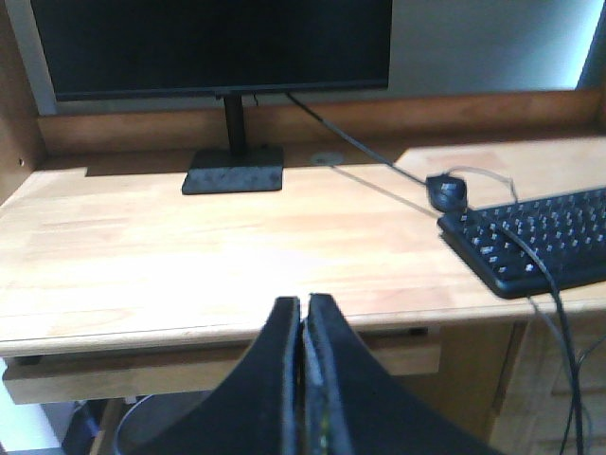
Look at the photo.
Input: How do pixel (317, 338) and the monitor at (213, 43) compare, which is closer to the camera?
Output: pixel (317, 338)
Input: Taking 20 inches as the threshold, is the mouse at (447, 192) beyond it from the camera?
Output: yep
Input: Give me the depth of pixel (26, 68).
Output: 33.9 inches
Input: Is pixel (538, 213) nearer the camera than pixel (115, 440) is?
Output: yep
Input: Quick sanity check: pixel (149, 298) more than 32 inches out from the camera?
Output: nope
